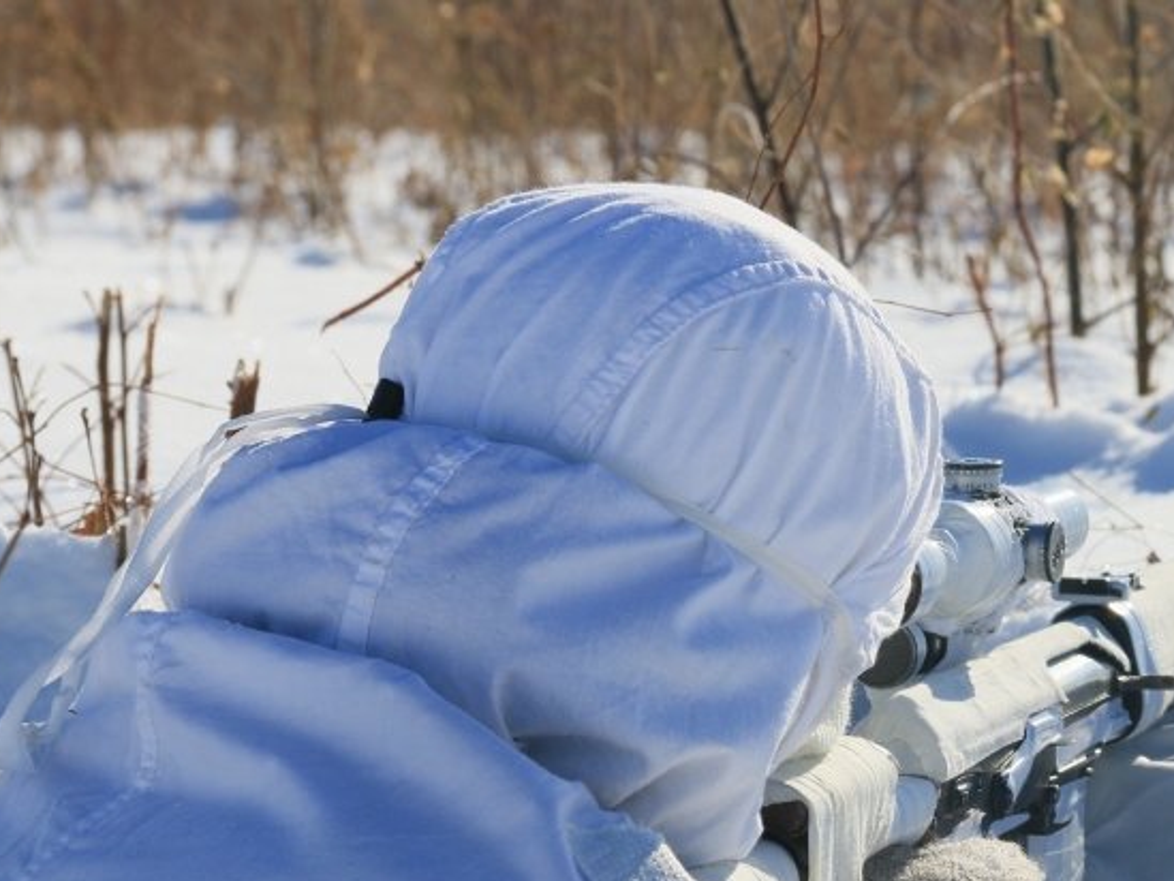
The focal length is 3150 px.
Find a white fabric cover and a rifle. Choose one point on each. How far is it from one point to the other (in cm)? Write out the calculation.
White fabric cover: at (565, 520), depth ≈ 146.1 cm
Rifle: at (1042, 678), depth ≈ 200.3 cm
Gap across the image ≈ 27.4 cm
Depth gap = 200.3 - 146.1 = 54.2 cm
Straight-line distance = √(gap across the image² + depth gap²) = √(27.4² + 54.2²) = 60.7 cm
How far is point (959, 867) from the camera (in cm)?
176.3
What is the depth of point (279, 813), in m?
1.45
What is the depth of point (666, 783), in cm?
150.5
